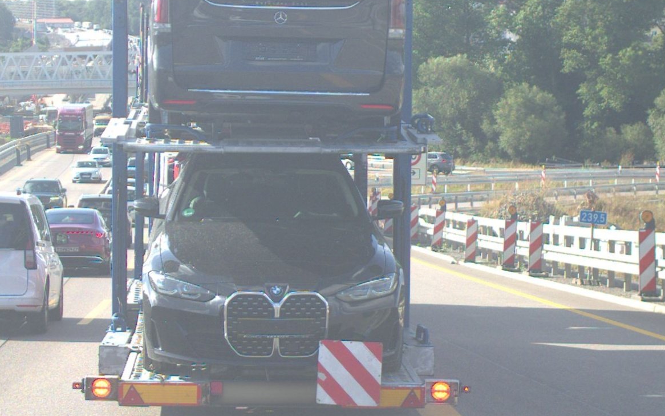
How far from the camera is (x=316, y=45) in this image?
13523mm

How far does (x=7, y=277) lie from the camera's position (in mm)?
23830

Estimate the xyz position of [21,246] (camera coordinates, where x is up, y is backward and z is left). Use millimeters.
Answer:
(-466, -23962, 3833)

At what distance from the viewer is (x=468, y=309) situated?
101ft

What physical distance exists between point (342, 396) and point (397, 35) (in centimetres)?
251

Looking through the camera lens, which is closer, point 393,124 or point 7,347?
point 393,124

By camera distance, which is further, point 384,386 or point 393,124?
point 393,124

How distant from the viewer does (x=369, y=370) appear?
42.3 ft

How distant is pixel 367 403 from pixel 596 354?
9286mm

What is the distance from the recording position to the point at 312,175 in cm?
1492

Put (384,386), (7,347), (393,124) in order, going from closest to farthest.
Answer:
(384,386), (393,124), (7,347)

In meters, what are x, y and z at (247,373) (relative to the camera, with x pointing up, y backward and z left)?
(-1.24, -14.64, 0.64)

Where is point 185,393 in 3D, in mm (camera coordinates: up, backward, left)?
(-1228, -12980, 983)

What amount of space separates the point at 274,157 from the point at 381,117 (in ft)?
2.76

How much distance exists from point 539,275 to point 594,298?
26.2ft

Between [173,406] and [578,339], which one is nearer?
[173,406]

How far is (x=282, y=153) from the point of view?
1379 cm

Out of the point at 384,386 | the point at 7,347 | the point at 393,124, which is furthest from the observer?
the point at 7,347

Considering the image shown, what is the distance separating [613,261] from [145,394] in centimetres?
2500

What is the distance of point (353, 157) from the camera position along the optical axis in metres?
13.8

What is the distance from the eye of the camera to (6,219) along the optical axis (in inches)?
946

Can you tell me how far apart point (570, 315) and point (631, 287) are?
8.19 metres

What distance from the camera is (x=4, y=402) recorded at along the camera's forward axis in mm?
16078
